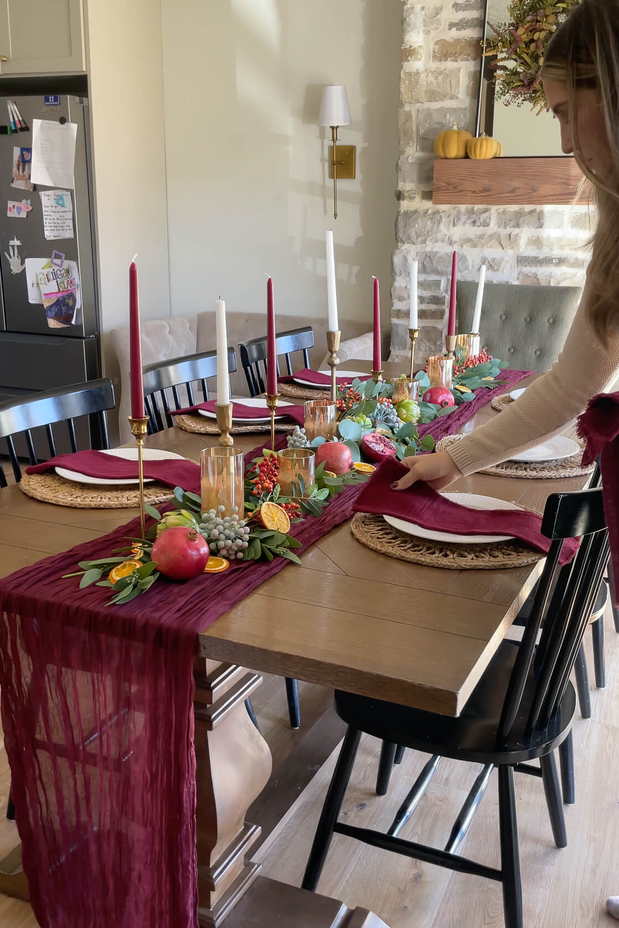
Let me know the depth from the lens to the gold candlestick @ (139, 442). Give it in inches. 85.4in
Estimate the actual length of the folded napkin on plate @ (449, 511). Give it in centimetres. 42.8cm
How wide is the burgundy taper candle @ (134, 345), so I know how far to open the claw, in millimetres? 19mm
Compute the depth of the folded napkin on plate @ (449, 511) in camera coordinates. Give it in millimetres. 2406mm
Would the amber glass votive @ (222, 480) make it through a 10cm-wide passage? yes
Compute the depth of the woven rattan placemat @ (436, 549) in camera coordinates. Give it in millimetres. 2302mm
